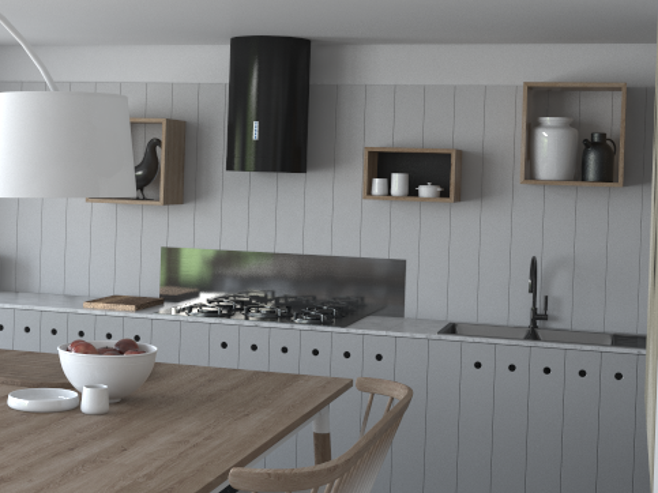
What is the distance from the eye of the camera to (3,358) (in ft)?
14.2

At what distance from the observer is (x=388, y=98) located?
620cm

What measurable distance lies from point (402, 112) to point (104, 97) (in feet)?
10.2

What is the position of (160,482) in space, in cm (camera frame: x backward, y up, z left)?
(-282, -55, 39)

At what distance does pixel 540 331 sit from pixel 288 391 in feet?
7.35

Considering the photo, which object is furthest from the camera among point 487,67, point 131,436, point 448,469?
point 487,67

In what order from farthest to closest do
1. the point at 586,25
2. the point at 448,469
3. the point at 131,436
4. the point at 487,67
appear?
the point at 487,67 > the point at 448,469 > the point at 586,25 > the point at 131,436

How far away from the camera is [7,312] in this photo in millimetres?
6145

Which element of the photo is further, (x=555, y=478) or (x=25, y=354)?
(x=555, y=478)

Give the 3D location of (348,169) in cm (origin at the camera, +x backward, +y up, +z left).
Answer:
(-626, 40, -10)

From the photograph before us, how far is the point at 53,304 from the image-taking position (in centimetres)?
622

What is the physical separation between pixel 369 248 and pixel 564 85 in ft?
4.26

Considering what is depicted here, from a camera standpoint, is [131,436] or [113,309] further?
[113,309]

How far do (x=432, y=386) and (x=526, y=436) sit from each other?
1.54ft

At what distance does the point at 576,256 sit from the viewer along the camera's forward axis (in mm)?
6017

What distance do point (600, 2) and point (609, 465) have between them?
6.90 ft

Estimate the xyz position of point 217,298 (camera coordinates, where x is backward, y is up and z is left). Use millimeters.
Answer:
(-6392, -277, 594)

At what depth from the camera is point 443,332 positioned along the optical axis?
5.71m

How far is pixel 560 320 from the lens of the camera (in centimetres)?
605

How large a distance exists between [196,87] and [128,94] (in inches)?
15.8

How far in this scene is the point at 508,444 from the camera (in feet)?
18.3

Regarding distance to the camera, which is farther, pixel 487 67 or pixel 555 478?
pixel 487 67

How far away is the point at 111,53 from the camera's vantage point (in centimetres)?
656
